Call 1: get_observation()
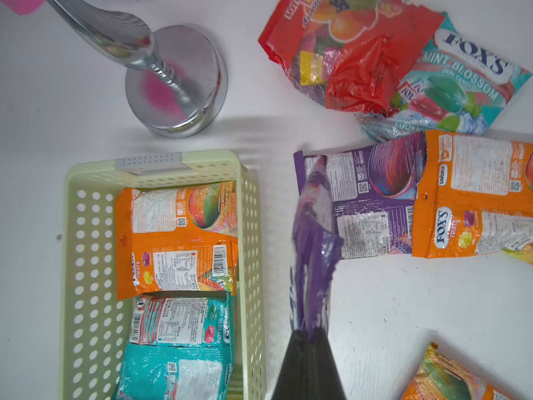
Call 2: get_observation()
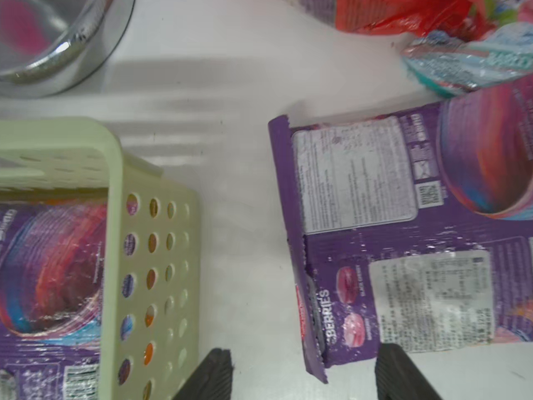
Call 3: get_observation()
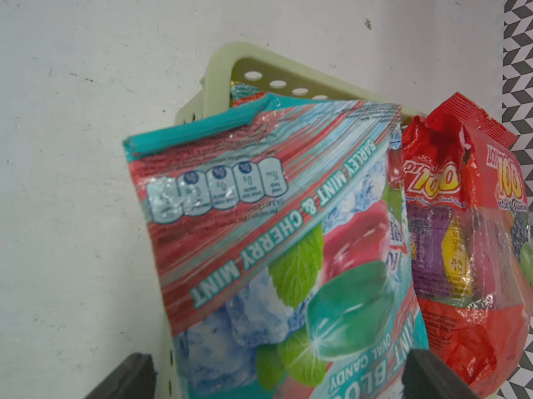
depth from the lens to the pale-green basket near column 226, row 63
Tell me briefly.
Maybe 126 mm.
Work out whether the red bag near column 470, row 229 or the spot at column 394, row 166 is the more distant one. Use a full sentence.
The red bag near column 470, row 229 is the more distant one.
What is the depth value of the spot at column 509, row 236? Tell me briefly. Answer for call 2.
139 mm, roughly.
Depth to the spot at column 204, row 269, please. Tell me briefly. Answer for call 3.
About 88 mm.
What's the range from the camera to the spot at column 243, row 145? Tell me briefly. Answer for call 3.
I'd say 99 mm.
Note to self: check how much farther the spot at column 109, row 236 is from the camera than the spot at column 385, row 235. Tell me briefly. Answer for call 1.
Around 58 mm deeper.
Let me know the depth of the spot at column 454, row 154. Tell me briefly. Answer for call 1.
Its depth is about 232 mm.
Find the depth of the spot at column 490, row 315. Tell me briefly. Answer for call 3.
Approximately 172 mm.
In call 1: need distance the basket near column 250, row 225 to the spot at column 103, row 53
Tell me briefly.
roughly 230 mm
